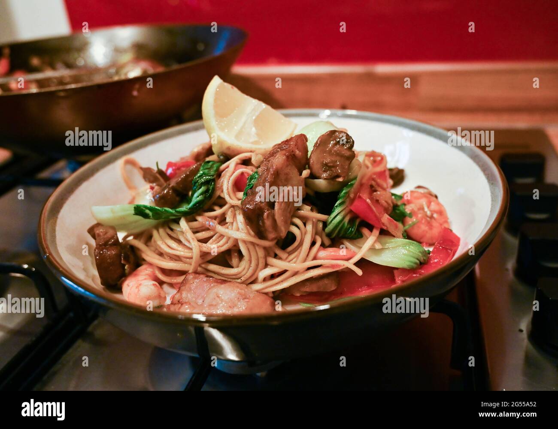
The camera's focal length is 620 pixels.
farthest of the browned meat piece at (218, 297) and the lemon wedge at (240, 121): the lemon wedge
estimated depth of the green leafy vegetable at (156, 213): 30 cm
